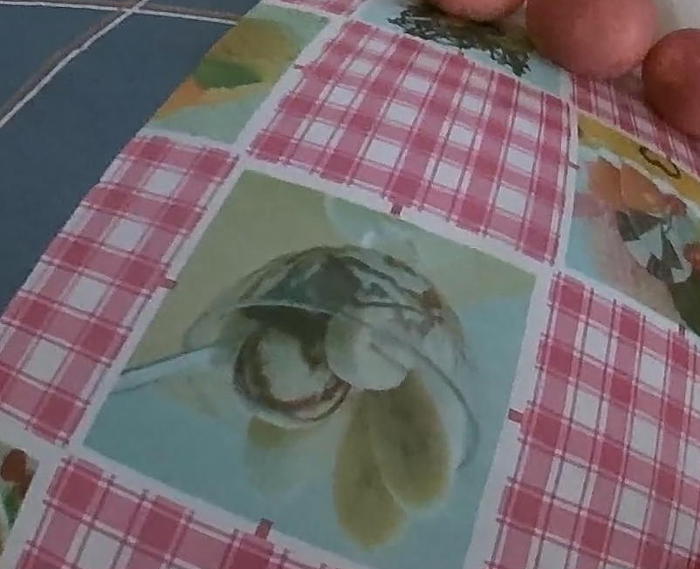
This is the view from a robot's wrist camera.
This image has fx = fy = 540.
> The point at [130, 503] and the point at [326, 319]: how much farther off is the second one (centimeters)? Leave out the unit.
4.0
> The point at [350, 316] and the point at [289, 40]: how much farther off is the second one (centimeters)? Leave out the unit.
8.0
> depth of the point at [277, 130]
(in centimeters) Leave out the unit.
21.0
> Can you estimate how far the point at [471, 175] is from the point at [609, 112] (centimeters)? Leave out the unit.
12.8
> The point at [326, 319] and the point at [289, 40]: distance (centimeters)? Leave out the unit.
15.9
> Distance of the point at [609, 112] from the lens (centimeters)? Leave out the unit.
26.8
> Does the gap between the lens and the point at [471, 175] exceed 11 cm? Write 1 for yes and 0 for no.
1
